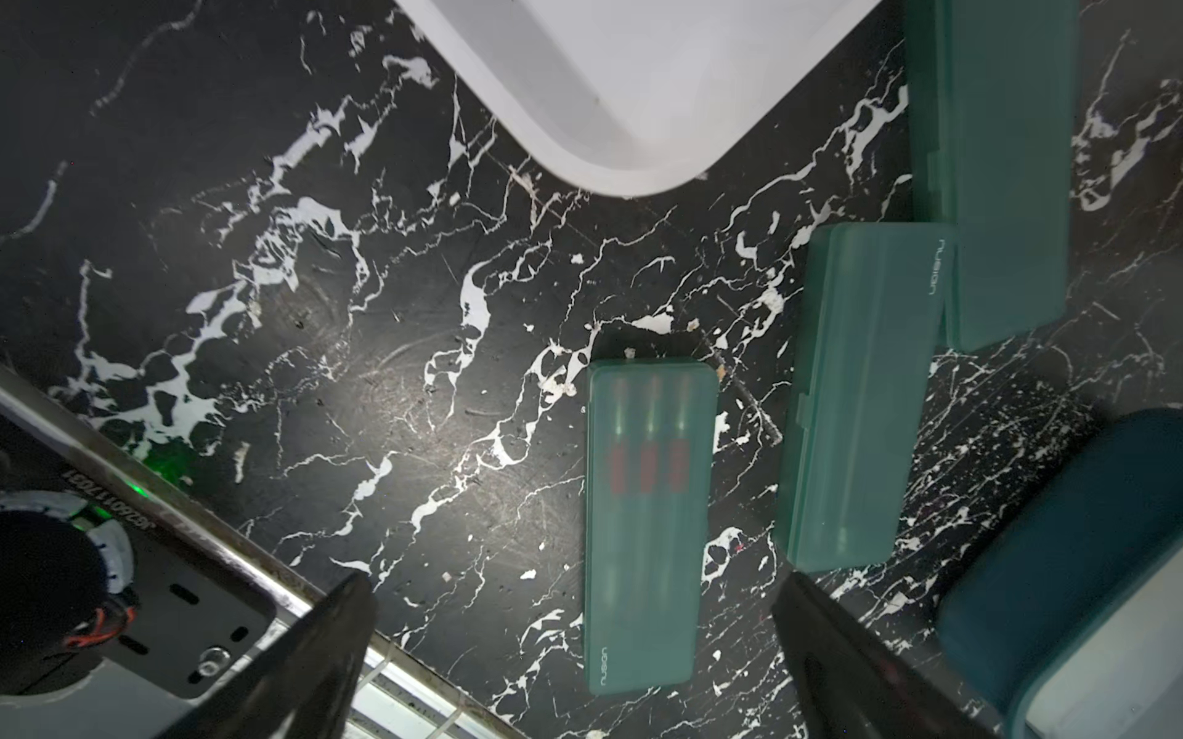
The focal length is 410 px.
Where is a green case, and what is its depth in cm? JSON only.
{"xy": [650, 404], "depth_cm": 21.4}
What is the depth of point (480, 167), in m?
0.200
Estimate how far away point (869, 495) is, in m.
0.248
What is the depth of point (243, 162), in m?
0.185
